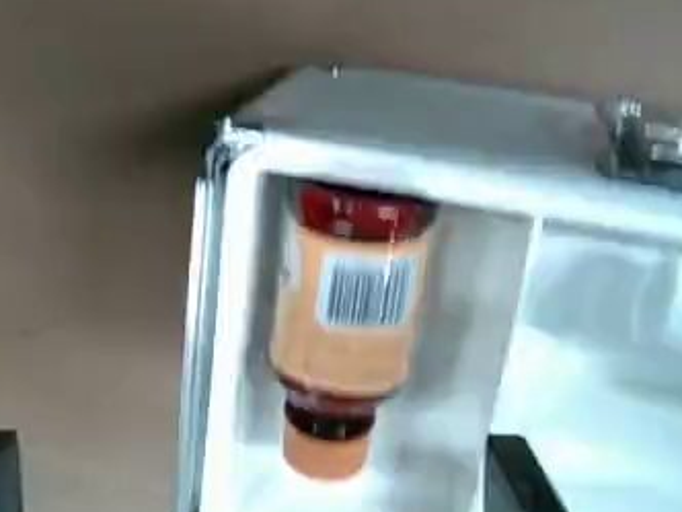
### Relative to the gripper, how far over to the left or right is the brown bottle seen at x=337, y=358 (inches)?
Right: 0.7 in

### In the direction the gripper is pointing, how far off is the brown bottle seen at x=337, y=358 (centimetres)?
7.6 cm

